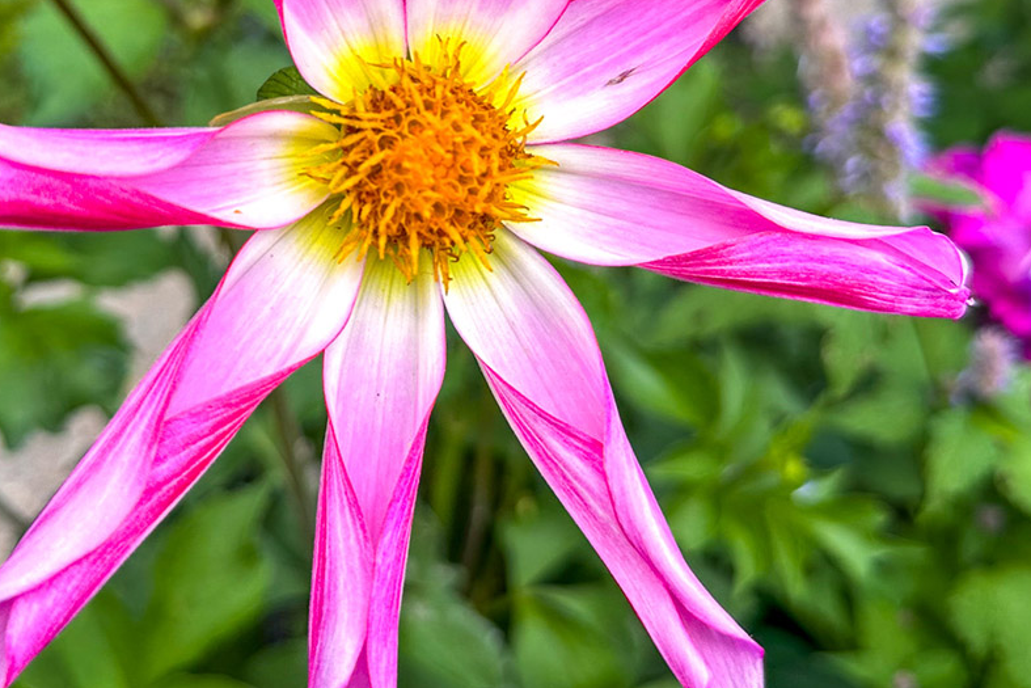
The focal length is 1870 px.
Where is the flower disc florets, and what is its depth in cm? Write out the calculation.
Location: (429, 163)
Opposite edges: (366, 250), (505, 72)
Size in the image = sqrt((505 - 366)^2 + (250 - 72)^2) = 226 px
Actual size ≈ 2.3 cm
Depth = focal length * actual size / size in the image = 1870 * 2.3 / 226 = 19.0 cm
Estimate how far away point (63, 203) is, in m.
0.161
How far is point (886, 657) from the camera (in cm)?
25.9
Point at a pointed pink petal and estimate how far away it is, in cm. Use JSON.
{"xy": [37, 169], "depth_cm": 15.9}
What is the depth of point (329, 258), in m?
0.190
